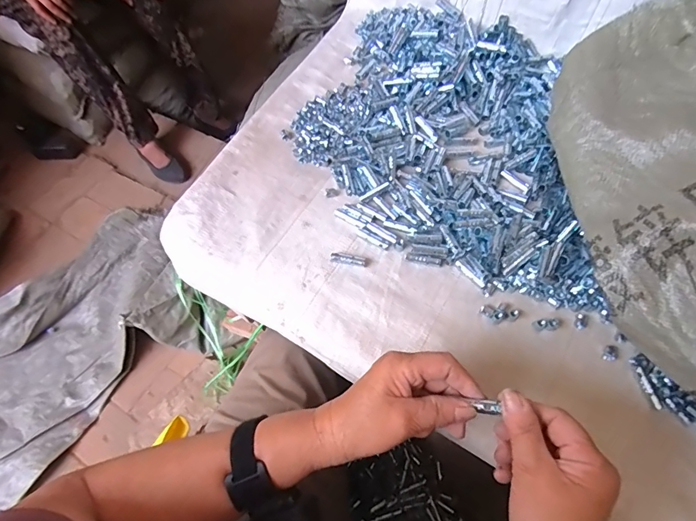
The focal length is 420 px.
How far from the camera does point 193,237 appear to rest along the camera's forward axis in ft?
1.69

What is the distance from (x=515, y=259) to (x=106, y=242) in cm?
96.1

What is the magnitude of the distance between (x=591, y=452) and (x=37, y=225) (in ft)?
4.30

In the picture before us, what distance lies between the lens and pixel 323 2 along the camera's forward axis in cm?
140.5

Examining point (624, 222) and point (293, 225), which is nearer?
point (624, 222)

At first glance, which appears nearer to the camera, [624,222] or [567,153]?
[624,222]

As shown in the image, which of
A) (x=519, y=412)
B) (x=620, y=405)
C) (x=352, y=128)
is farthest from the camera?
(x=352, y=128)

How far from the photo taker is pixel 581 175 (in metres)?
0.45

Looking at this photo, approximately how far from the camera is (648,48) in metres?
0.46

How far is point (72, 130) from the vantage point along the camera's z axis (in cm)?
126.0

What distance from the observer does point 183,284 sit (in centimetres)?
87.2

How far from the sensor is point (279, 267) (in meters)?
0.49

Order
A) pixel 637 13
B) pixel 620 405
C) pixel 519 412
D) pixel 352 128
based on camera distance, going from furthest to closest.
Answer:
pixel 352 128, pixel 637 13, pixel 620 405, pixel 519 412

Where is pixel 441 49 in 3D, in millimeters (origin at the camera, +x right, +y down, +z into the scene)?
(133, -299, 596)

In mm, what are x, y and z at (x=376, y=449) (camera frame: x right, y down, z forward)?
(22, 147, 325)

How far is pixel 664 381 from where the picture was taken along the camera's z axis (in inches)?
16.42

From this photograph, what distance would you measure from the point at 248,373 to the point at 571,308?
0.41m

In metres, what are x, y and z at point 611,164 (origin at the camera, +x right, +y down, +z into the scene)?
(0.273, -0.100, 0.437)

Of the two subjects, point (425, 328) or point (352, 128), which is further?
point (352, 128)

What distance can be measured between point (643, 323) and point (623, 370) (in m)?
0.07

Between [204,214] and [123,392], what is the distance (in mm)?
590

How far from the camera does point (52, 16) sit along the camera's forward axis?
2.983 feet

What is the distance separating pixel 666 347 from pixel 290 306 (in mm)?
366
